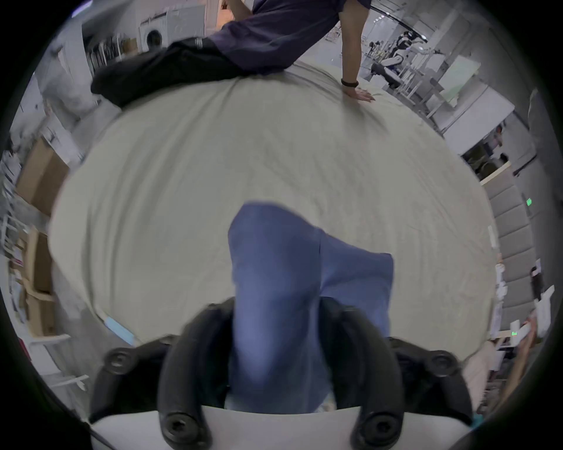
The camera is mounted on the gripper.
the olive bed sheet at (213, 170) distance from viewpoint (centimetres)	25.0
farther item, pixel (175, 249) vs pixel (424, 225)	pixel (424, 225)
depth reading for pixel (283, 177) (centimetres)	27.1
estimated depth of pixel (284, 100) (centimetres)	35.8
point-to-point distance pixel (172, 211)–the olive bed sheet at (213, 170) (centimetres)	9.2
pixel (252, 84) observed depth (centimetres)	37.1
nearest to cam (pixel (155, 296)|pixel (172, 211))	pixel (155, 296)
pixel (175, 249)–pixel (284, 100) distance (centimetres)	42.1
